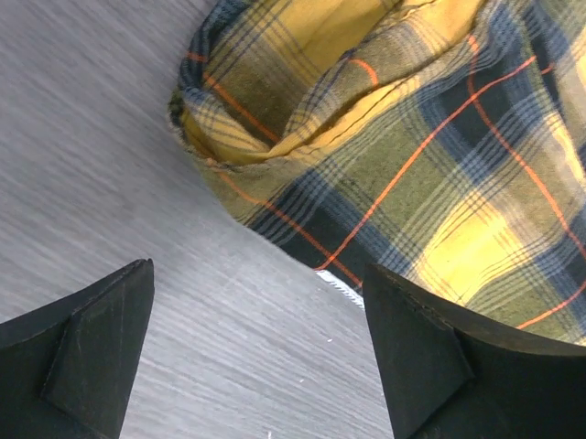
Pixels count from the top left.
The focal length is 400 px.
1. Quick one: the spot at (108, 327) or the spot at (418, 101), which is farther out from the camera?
spot at (418, 101)
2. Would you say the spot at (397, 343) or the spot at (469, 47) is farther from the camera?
spot at (469, 47)
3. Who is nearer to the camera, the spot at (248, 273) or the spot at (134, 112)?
spot at (134, 112)
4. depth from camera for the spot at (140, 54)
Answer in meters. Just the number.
0.141
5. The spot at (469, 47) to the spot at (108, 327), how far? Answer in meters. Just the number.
0.160
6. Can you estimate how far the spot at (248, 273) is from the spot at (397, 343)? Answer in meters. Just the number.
0.094
